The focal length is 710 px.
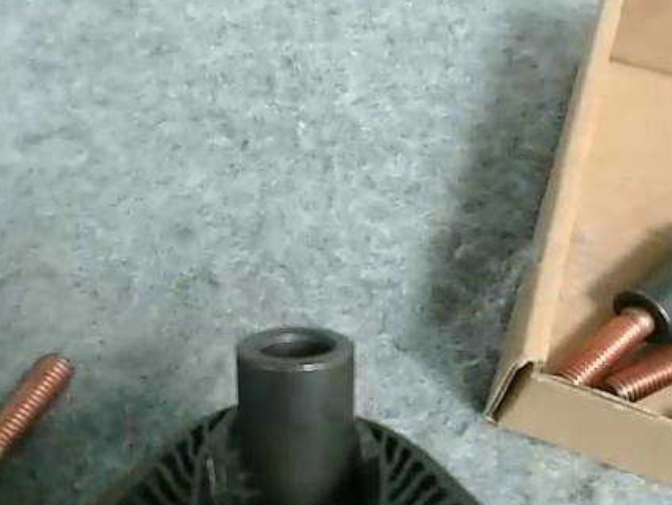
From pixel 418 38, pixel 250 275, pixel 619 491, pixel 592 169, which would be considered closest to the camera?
pixel 619 491

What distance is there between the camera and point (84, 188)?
0.706ft

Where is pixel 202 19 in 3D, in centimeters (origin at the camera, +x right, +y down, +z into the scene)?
(-4.7, -8.2, 25.8)

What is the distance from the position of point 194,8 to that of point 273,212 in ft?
0.311

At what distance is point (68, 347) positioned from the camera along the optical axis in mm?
187

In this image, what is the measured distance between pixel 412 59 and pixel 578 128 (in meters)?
0.084

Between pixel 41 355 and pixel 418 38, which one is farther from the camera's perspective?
pixel 418 38

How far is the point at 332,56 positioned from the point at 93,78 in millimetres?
80

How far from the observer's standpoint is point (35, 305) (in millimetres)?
193

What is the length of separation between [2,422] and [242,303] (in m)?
0.066

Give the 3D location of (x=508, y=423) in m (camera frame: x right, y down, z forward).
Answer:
(0.043, 0.042, 0.174)

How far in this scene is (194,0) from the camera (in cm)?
26.4

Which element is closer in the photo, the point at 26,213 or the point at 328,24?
the point at 26,213

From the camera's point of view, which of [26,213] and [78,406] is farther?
[26,213]

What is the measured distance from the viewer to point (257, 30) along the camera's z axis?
256mm

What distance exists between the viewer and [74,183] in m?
0.216

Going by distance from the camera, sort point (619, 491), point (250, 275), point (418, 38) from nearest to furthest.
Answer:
point (619, 491)
point (250, 275)
point (418, 38)

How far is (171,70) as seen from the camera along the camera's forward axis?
9.61 inches

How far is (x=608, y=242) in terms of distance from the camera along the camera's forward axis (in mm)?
211

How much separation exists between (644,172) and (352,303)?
104 mm

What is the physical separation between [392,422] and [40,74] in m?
0.163

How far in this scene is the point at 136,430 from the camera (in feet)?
0.575

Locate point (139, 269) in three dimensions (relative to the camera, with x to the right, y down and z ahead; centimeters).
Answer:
(-5.5, 0.5, 20.1)
